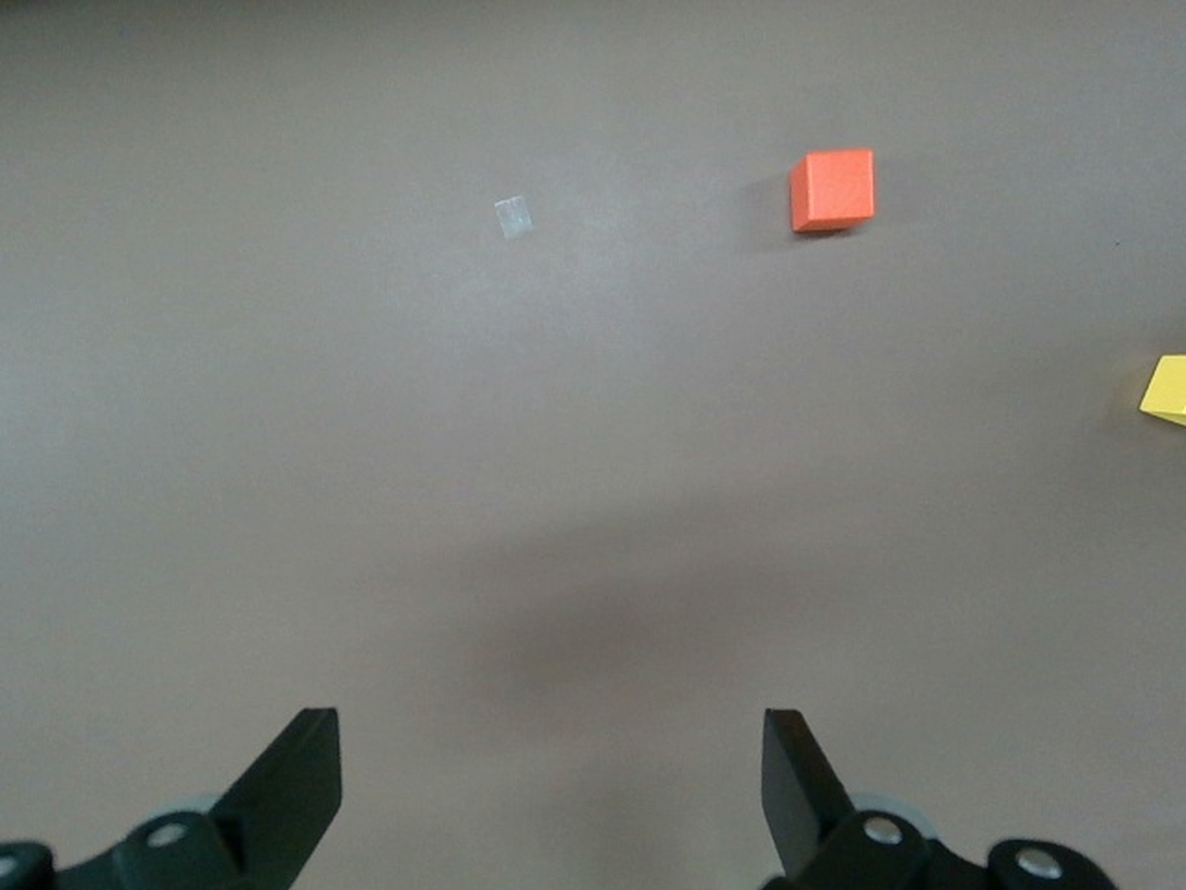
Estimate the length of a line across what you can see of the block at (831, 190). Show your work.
Actual span ≈ 6.1 cm
Opposite edges: (790, 190), (873, 190)
Apparent span = 873 - 790 = 83 px
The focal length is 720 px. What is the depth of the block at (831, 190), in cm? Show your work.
Depth = focal length * actual span / apparent span = 720 * 6.1 / 83 = 52.9 cm
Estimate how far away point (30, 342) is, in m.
0.59
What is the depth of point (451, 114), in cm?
56.2
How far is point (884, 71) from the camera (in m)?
0.56
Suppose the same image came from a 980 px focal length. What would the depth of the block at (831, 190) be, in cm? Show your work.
Depth = focal length * actual span / apparent span = 980 * 6.1 / 83 = 72.0 cm
